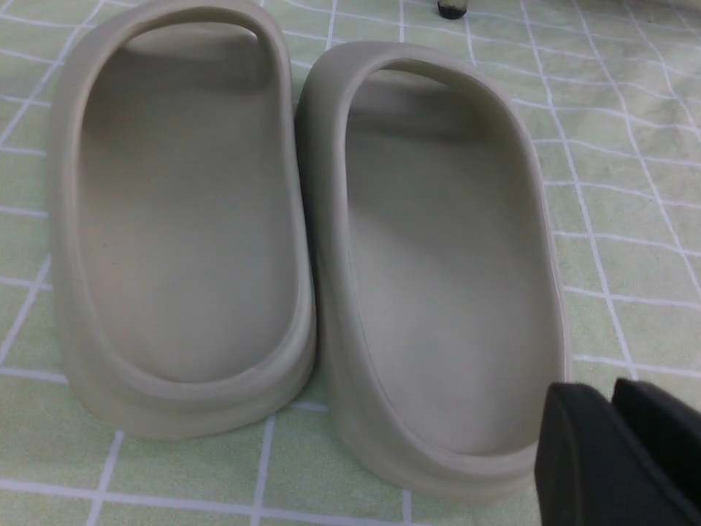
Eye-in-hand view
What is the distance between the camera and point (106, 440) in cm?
The depth is 21.9 centimetres.
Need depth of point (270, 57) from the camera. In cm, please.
Somewhere near 30.6 centimetres.
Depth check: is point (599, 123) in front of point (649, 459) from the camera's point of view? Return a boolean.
False
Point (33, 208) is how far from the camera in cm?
Its depth is about 28.9 centimetres.
